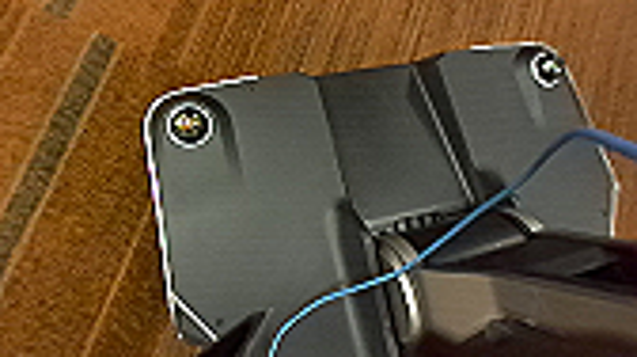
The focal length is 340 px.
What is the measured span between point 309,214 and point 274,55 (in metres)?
0.448

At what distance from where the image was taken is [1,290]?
585mm

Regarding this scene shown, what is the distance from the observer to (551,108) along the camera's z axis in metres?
0.528

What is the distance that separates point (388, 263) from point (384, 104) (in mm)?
239

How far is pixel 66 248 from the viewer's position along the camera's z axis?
24.35 inches

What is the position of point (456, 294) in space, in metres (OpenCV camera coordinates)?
(0.124, 0.103, 0.306)

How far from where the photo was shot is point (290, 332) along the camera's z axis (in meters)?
0.394

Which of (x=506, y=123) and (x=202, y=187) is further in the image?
(x=506, y=123)

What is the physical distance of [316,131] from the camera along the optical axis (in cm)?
45.0

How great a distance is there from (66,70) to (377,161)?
610mm

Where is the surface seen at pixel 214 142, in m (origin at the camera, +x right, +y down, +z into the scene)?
(-0.128, -0.045, 0.425)

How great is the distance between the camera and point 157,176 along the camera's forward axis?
1.336 feet

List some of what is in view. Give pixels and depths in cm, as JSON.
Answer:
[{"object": "wood floor", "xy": [81, 142], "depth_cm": 64.5}]

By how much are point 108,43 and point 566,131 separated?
82.5cm

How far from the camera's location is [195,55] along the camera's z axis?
70.6 centimetres

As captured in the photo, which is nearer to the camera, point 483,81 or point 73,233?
point 483,81

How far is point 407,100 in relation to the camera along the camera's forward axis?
500mm
